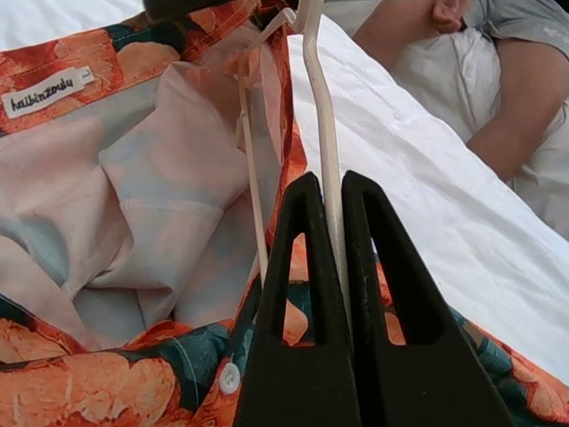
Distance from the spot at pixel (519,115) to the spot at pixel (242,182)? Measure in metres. 0.995
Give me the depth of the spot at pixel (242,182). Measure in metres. 0.306
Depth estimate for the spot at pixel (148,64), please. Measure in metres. 0.338
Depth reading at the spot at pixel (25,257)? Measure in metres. 0.252
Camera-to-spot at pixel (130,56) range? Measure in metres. 0.335
